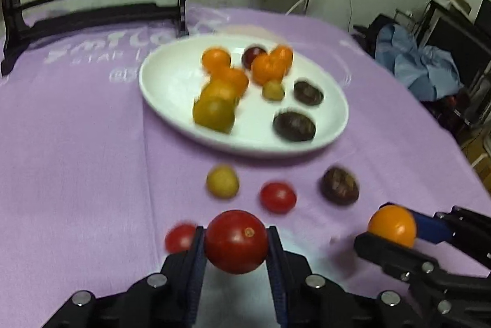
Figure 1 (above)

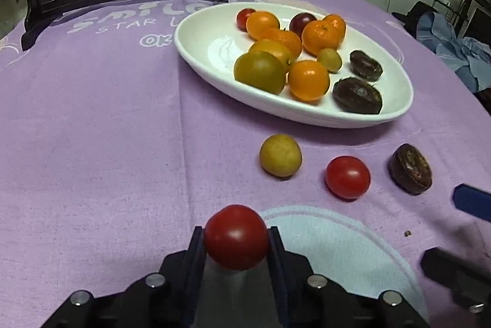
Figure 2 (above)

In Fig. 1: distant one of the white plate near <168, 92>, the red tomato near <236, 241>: white plate
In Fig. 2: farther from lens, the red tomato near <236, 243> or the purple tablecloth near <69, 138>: purple tablecloth
